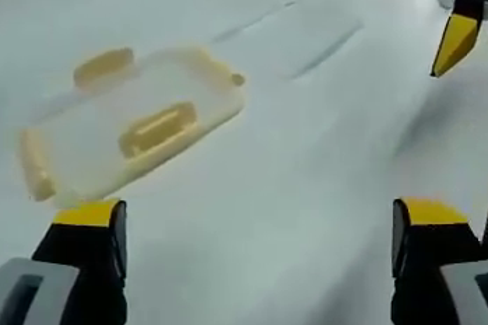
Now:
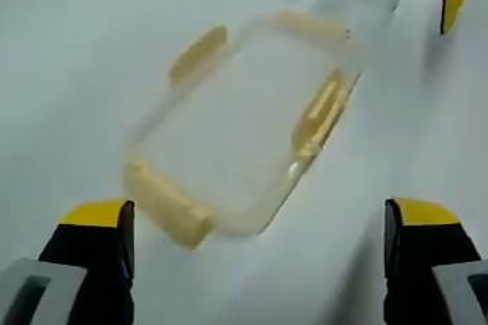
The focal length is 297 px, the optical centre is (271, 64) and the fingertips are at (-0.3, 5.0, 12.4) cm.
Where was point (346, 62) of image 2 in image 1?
[221, 101]
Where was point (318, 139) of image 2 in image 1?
[152, 155]
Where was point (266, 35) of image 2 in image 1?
[171, 65]
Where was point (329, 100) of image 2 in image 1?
[168, 125]
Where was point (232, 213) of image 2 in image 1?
[74, 189]
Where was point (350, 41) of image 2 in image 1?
[243, 86]
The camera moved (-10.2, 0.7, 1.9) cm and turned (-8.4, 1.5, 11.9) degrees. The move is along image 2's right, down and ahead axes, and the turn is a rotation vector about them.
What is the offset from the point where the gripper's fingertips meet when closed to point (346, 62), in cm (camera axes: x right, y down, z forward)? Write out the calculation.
In image 1: (221, 101)
Lens distortion: small
Corrected for the turn = (221, 101) rotated by (8.4, -1.5, -11.9) degrees = (218, 68)
Parallax in x = 218 - 346 = -128 px
Pixels from centre = 218 - 271 = -53 px
Depth = (focal length * move right - pixels from centre * move ahead) / parallax = (297 * (-10.2) - (-53) * 1.9) / (-128) = (-3029.4 - (-100.7)) / (-128) = -2928.7 / (-128) = 22.9 cm
Right of the camera = (x - centre x) * depth / focal length = (346 - 271) * 22.9 / 297 = 5.8 cm
Down from the camera = (y - centre y) * depth / focal length = (62 - 64) * 22.9 / 297 = -0.2 cm
From the fingertips = (right, down, depth) - fingertips = (5.8, -0.2, 22.9) - (-0.3, 5.0, 12.4) = (6.1, -5.2, 10.5) cm
Between the fingers? no
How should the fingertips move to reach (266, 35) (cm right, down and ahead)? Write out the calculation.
In image 1: (171, 65)
Lens distortion: small
Corrected for the turn = (171, 65) rotated by (8.4, -1.5, -11.9) degrees = (160, 43)
Parallax in x = 160 - 266 = -106 px
Pixels from centre = 160 - 271 = -111 px
Depth = (focal length * move right - pixels from centre * move ahead) / parallax = (297 * (-10.2) - (-111) * 1.9) / (-106) = (-3029.4 - (-210.9)) / (-106) = -2818.5 / (-106) = 26.6 cm
Right of the camera = (x - centre x) * depth / focal length = (266 - 271) * 26.6 / 297 = -0.4 cm
Down from the camera = (y - centre y) * depth / focal length = (35 - 64) * 26.6 / 297 = -2.6 cm
From the fingertips = (right, down, depth) - fingertips = (-0.4, -2.6, 26.6) - (-0.3, 5.0, 12.4) = (-0.1, -7.6, 14.2) cm
Between the fingers? no
